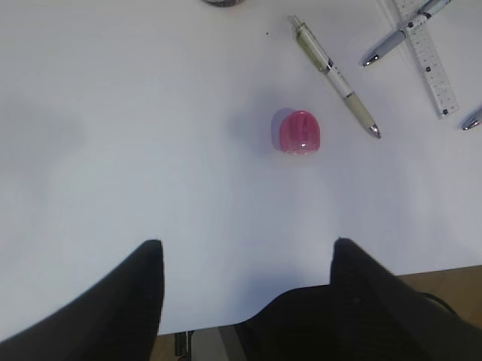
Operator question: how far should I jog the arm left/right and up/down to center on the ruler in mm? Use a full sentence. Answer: Centering the claw on the ruler means moving it 195 mm to the right and 34 mm up.
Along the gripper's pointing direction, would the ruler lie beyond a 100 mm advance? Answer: Yes
